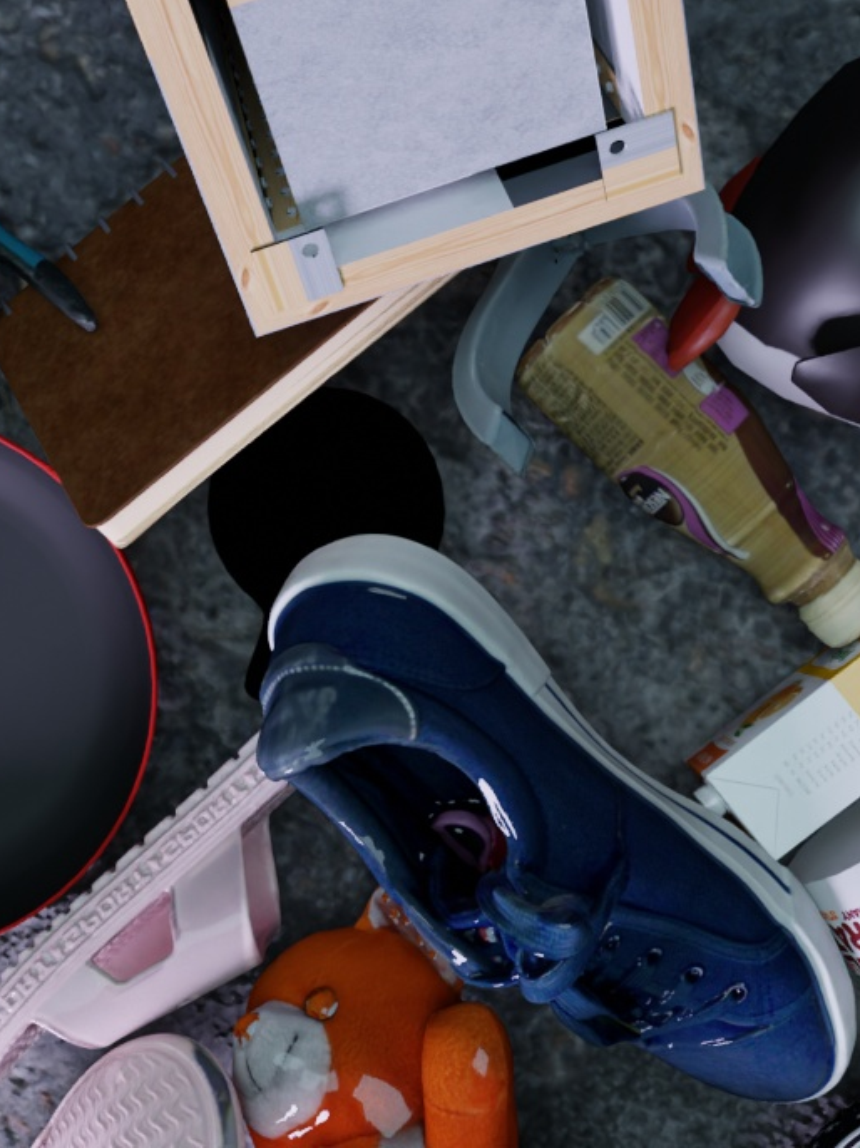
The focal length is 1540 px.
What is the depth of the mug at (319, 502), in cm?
59.3
